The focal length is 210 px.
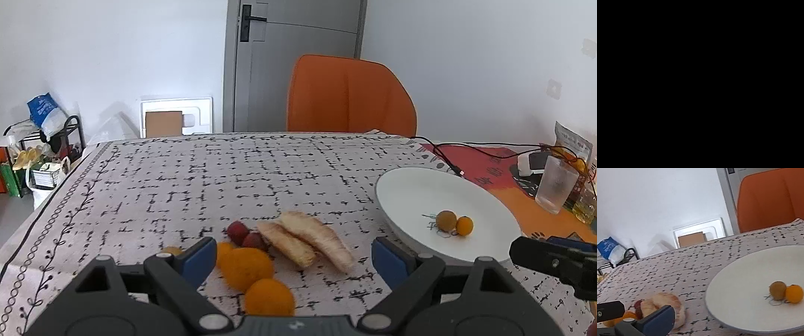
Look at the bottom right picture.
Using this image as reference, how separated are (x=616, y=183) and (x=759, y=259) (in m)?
1.949

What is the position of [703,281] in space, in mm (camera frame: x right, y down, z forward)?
(6, 57, 407)

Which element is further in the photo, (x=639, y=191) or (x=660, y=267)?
(x=639, y=191)

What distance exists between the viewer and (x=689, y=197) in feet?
6.012

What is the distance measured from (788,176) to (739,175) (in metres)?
0.931

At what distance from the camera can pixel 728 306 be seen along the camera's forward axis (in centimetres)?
28.4

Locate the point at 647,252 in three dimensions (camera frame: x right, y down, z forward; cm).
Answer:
(-54.9, 0.8, 212.2)

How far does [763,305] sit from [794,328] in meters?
0.103

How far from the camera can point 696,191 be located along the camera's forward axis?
1.796 meters

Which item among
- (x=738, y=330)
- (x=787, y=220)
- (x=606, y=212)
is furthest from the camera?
(x=606, y=212)

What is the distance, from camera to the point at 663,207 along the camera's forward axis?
1916 mm

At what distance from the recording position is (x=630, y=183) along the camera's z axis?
1880 millimetres

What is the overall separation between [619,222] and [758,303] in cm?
204.1

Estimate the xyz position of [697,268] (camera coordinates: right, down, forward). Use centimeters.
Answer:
(-0.7, 3.6, 47.5)

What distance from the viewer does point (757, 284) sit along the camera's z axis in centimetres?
32.6

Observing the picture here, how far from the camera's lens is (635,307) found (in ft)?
1.212

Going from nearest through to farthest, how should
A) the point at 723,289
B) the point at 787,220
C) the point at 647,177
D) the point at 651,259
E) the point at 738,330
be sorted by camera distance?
the point at 738,330, the point at 723,289, the point at 651,259, the point at 787,220, the point at 647,177

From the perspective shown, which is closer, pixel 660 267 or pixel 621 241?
pixel 660 267

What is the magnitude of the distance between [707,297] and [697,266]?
203 millimetres

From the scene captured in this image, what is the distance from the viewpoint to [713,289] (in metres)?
0.306

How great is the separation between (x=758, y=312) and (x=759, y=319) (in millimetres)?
18

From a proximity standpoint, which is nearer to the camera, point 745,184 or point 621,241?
point 745,184

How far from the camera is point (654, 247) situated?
206.1 cm
